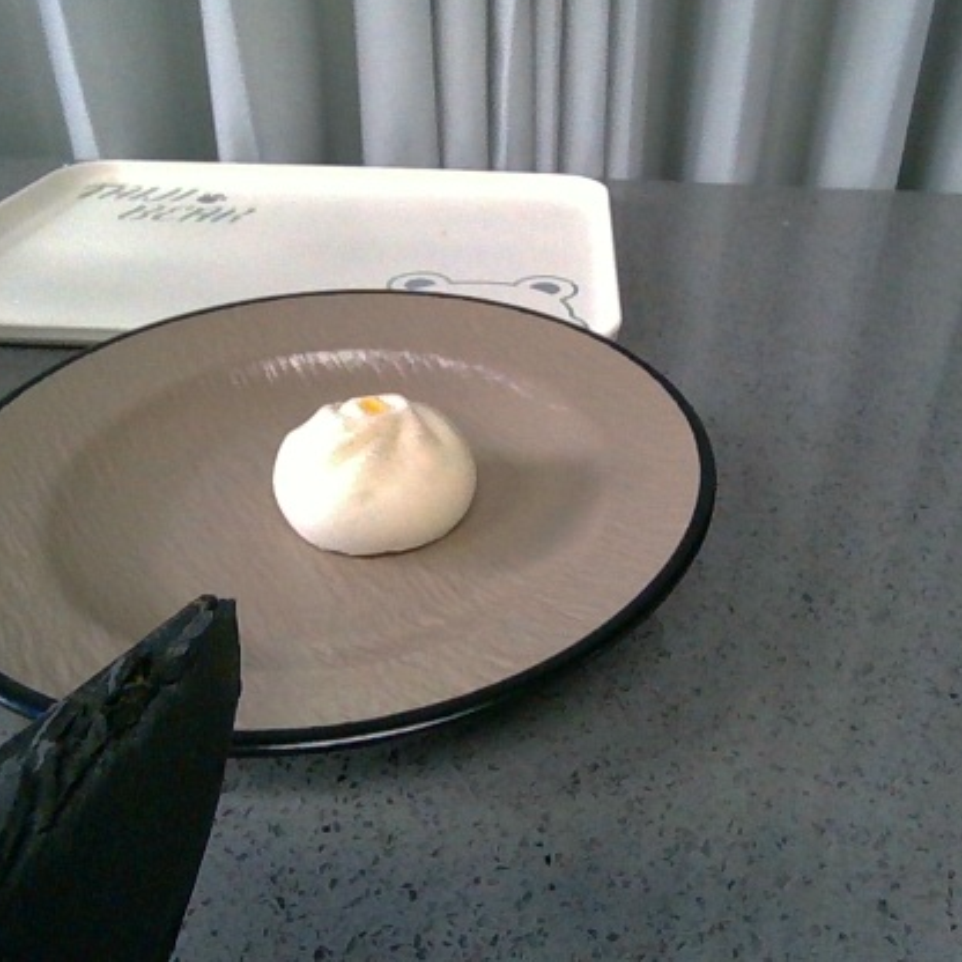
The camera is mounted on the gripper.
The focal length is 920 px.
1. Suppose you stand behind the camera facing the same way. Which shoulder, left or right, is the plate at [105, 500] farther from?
Right
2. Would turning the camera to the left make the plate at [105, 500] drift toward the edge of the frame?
No
